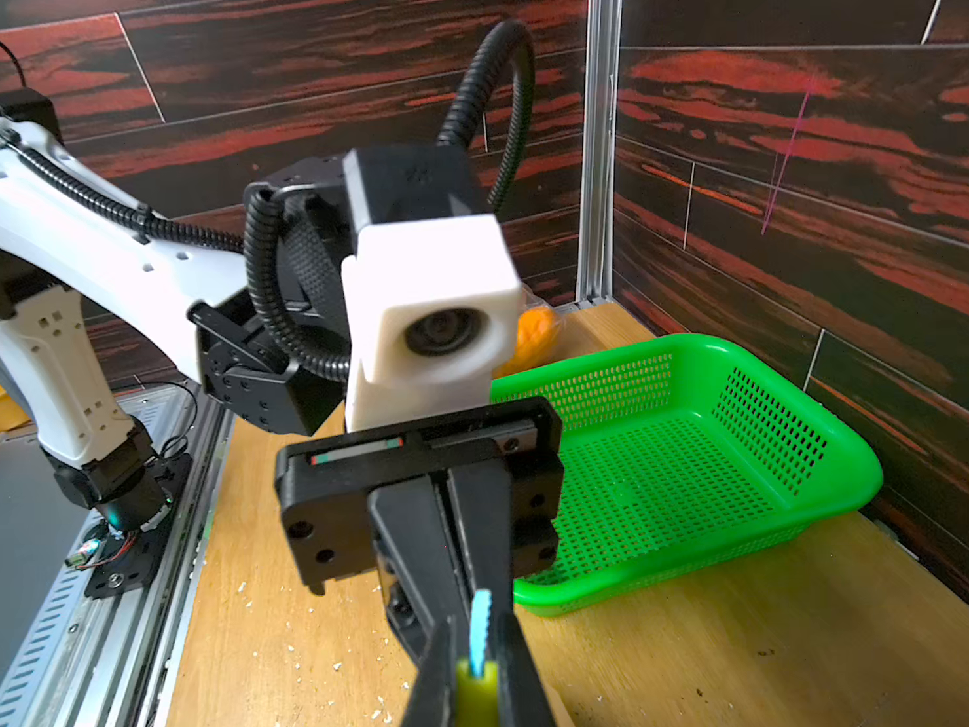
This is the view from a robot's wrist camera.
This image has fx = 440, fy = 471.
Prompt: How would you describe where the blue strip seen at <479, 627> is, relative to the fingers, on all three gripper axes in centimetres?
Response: 0.3 to the right, 0.7 up, 0.3 back

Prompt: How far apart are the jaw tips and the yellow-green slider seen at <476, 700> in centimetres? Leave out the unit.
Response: 1.7

